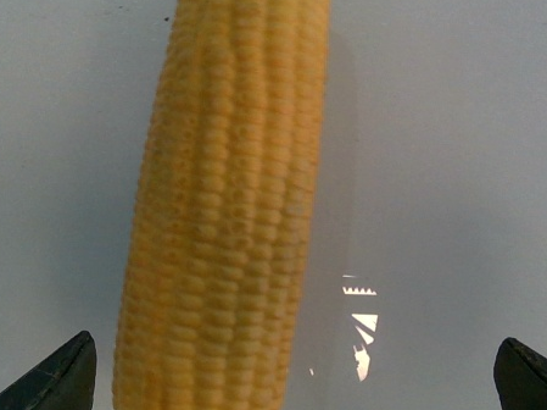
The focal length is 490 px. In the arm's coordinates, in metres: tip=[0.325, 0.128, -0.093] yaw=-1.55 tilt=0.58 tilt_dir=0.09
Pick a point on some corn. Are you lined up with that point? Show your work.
Corn: pixel (228, 167)
Going straight down, the gripper lands at: (289, 337)
Error right in the picture ≈ -0.015 m
Error up in the picture ≈ 0.041 m
Picture right, in the arm's axes = (cos(yaw), sin(yaw)) = (cos(-1.55), sin(-1.55)) = (0.021, -1.000)
Picture up, in the arm's axes = (-sin(yaw), cos(yaw)) = (1.000, 0.021)
Move = error right × picture right + error up × picture up = -0.015 × (0.021, -1.000) + 0.041 × (1.000, 0.021) = (0.041, 0.016) m
New position = tip + move = (0.325, 0.128) + (0.041, 0.016) = (0.366, 0.144) m
Distance to move = √(0.041² + 0.016²) = 0.044 m
Lined up (within 0.02 m)? 0.044 ≥ 0.02, so no
